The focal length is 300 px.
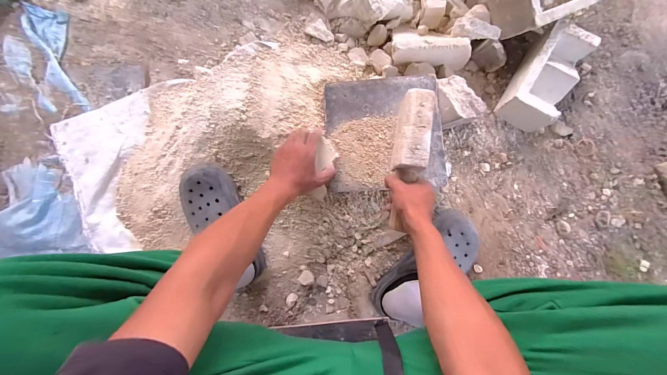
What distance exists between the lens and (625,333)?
0.273m

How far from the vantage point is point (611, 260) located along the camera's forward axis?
2.106ft

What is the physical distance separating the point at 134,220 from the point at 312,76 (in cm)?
53.0

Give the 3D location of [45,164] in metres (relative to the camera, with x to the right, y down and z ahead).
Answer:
(-0.684, -0.056, 0.711)

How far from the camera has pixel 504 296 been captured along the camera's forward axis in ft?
1.293

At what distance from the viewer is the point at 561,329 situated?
0.311 metres

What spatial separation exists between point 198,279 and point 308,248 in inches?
15.85

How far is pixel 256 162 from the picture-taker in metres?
0.633

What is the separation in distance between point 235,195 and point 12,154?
595mm

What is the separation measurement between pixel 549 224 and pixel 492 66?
1.247 feet

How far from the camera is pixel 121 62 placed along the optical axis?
0.766m

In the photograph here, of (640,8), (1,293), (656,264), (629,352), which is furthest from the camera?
(640,8)

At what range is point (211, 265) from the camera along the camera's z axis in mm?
296

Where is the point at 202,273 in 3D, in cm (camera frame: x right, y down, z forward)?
(-12.5, 8.2, 28.5)

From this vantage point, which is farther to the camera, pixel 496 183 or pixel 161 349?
pixel 496 183

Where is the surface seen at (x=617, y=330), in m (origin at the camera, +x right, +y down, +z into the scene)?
(0.264, 0.133, 0.277)

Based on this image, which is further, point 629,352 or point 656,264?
point 656,264

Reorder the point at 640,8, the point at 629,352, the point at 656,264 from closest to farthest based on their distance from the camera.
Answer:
the point at 629,352
the point at 656,264
the point at 640,8

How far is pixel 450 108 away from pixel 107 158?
79.6cm

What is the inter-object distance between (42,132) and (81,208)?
0.219 m

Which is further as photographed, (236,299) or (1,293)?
(236,299)

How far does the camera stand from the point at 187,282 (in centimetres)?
27.3

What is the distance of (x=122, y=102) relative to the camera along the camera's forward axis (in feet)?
2.433
